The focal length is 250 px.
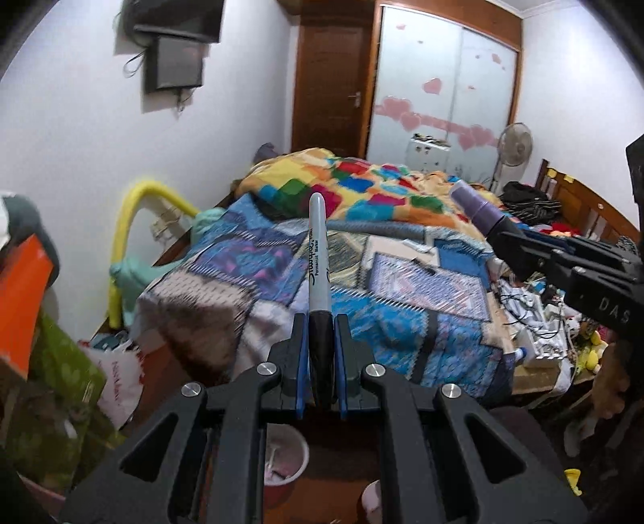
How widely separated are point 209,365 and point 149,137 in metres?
1.057

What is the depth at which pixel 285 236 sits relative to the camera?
68.9 centimetres

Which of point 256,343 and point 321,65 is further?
point 321,65

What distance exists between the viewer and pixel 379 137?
2.078m

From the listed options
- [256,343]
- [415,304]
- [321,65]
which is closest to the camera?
[256,343]

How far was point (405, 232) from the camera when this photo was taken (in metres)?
0.777

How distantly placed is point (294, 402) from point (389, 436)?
0.103 feet

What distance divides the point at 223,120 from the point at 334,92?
1.572 metres

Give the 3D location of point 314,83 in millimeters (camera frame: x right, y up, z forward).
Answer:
(-96, 2043, 2345)

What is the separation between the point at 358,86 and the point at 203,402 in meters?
3.029

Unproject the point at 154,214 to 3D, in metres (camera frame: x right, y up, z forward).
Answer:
(-0.849, 0.230, 1.026)

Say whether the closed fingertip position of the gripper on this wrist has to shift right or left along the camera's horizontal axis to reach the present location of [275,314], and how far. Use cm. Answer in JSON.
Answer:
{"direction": "left", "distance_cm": 8.7}

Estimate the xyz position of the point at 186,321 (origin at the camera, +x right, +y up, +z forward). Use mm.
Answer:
(-276, -124, 440)

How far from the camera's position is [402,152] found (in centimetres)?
212.4

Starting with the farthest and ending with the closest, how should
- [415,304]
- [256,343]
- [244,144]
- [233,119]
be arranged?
[244,144]
[233,119]
[415,304]
[256,343]

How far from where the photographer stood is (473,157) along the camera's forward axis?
1.996 metres

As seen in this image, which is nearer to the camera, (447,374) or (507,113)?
(447,374)

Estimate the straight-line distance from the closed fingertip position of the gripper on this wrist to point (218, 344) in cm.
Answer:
39.9

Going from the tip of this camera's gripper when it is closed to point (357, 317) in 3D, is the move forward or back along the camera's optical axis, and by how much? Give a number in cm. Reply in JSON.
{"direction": "forward", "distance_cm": 34.5}

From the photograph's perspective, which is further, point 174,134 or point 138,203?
point 174,134

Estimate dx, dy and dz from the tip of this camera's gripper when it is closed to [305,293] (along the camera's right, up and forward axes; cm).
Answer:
(-3.5, -3.6, 38.7)

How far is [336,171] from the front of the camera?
1.106 metres

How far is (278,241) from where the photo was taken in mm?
650

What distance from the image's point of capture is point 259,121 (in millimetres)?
2006

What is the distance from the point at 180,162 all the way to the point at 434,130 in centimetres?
212.7

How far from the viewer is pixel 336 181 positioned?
3.281ft

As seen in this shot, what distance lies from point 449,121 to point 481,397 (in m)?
2.326
